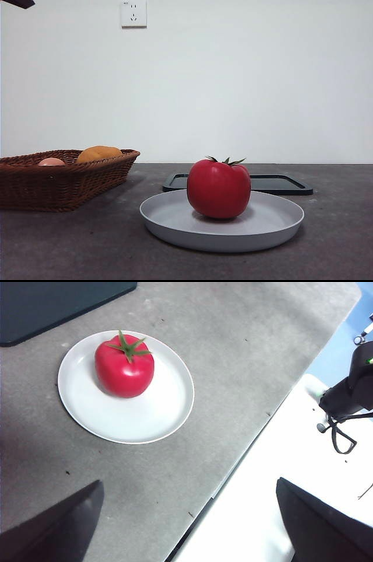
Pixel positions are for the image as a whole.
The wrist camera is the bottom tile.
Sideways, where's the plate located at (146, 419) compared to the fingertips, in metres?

0.064 metres left.

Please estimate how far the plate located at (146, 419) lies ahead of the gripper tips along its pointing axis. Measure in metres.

Roughly 0.249 metres.

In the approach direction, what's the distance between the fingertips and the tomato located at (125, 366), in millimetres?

227 millimetres along the approach axis.

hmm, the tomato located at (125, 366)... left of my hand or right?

Pretty sure it's left.

